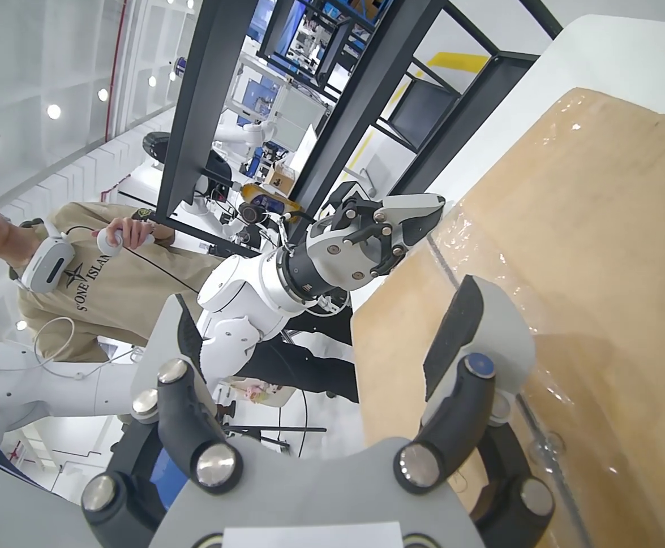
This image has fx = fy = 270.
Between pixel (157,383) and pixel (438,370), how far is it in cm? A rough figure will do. 8 centimetres
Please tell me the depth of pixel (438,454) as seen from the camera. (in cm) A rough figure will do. 7 centimetres
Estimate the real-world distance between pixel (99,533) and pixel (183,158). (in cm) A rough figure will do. 71 centimetres
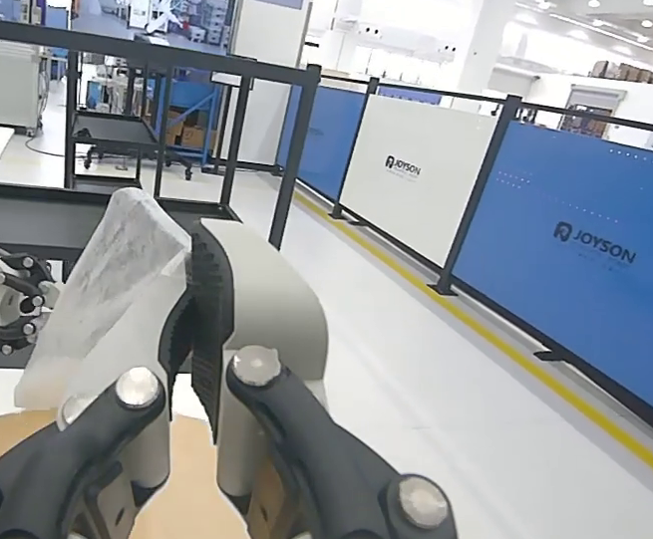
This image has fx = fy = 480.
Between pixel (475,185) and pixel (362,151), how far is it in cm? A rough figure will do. 108 centimetres
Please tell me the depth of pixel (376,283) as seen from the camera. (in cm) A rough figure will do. 288 centimetres
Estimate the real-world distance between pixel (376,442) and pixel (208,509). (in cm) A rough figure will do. 138 centimetres
